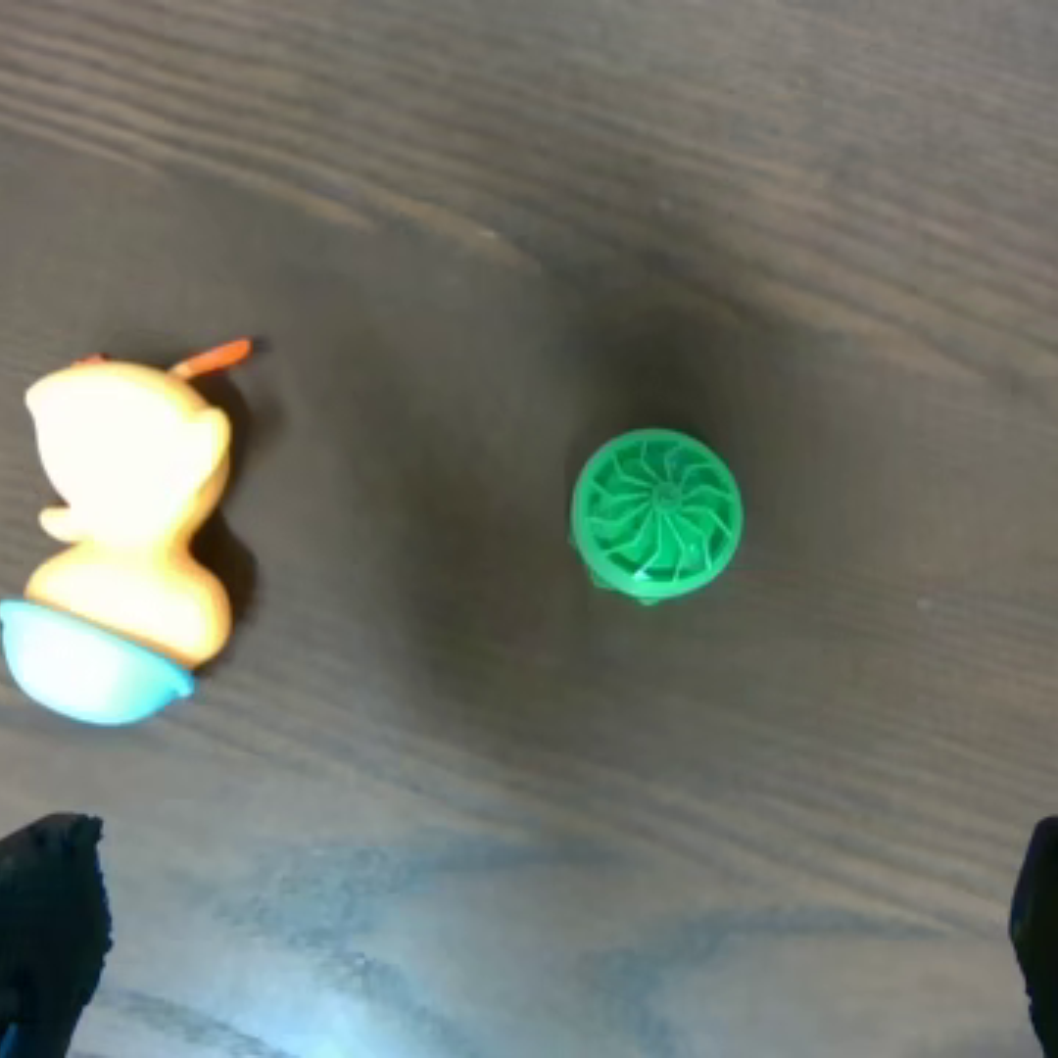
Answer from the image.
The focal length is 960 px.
- Reading the image from its right edge, does the green round toy located at (653, 495) come later than the yellow duck toy located at (119, 618)?
A) no
B) yes
- A
- If the green round toy located at (653, 495) is dragged toward the yellow duck toy located at (119, 618), which side of the green round toy located at (653, 495) trails, right or left?
A) right
B) left
- A
